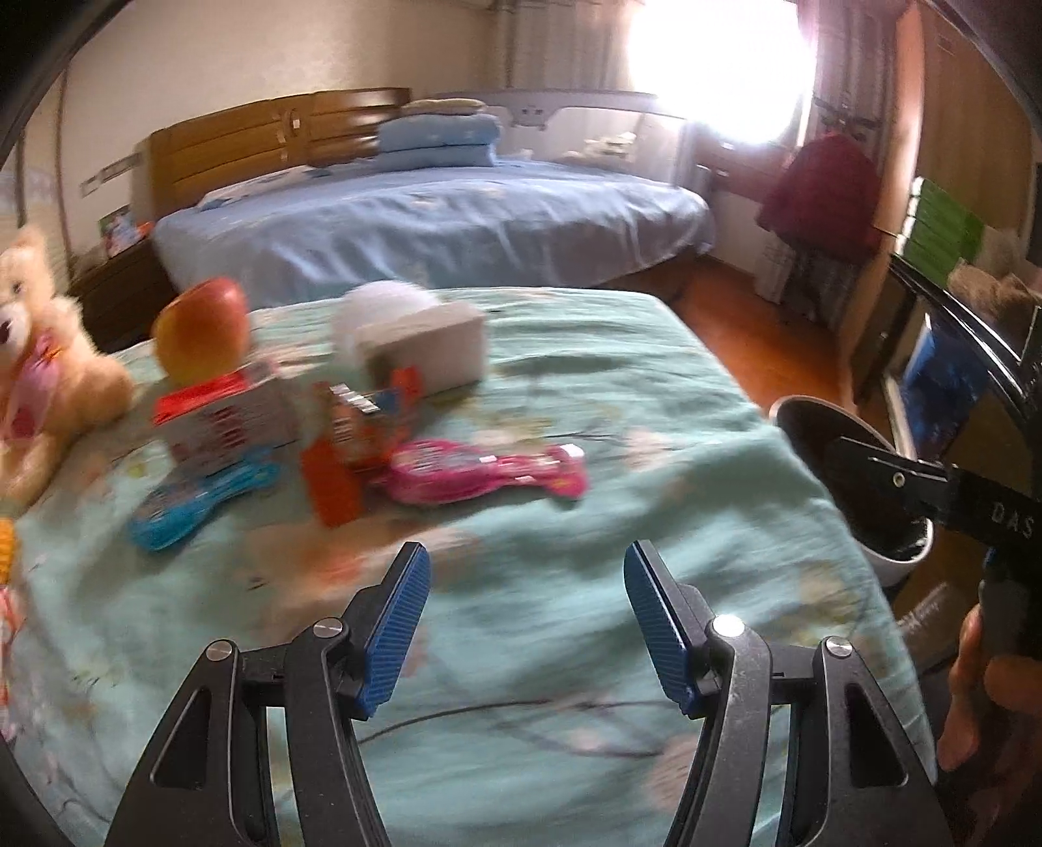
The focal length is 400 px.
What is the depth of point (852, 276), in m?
1.484
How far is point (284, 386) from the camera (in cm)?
20.4
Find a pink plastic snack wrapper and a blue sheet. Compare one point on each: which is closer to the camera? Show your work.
Pink plastic snack wrapper: pixel (482, 473), depth ≈ 19.9 cm
Blue sheet: pixel (443, 229), depth ≈ 51.8 cm
Comparison: 19.9 < 51.8
Closer to the camera: pink plastic snack wrapper
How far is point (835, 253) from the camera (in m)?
1.386
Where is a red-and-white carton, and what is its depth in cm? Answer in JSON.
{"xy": [222, 417], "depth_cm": 18.6}
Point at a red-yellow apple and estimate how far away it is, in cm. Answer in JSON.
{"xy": [202, 339], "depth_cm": 22.1}
